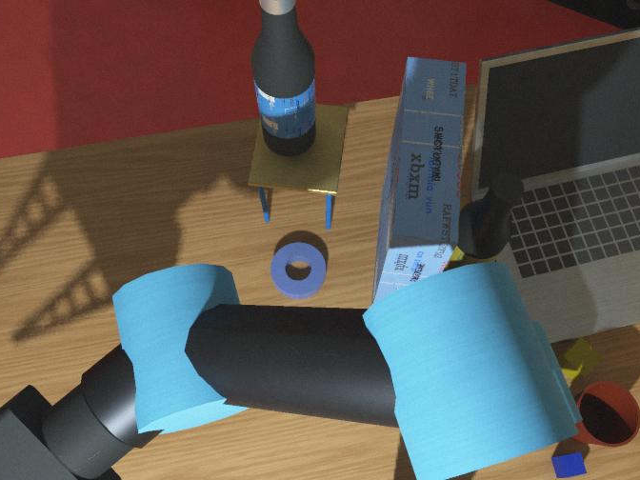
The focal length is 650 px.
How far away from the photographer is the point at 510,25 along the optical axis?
1.910 m

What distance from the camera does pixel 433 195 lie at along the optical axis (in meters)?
0.555

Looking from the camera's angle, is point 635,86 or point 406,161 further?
point 635,86

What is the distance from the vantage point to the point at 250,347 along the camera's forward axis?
426 mm

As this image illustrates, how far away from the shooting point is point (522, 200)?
0.836 m

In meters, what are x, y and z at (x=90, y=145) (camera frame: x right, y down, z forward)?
(-0.308, -0.127, 0.880)

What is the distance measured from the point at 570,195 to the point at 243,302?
17.40 inches

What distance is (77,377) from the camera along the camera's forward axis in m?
0.768

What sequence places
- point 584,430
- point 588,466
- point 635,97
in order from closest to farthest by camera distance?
1. point 584,430
2. point 588,466
3. point 635,97

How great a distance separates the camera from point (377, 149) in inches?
34.53

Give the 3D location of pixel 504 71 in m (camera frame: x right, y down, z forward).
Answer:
(0.205, -0.187, 0.717)

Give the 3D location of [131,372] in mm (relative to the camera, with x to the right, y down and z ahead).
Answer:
(-133, 94, 465)

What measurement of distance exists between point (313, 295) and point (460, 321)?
464mm

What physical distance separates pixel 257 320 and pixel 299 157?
1.067ft

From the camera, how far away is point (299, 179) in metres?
0.717

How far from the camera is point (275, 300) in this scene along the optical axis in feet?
2.628

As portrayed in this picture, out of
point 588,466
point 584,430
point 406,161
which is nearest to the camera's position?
point 406,161

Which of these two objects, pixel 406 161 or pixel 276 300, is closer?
pixel 406 161

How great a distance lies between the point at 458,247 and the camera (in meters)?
0.702

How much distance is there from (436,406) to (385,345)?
0.153 ft

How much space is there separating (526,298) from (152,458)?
0.476m

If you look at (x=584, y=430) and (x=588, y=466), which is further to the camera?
(x=588, y=466)

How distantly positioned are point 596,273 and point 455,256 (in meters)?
0.208
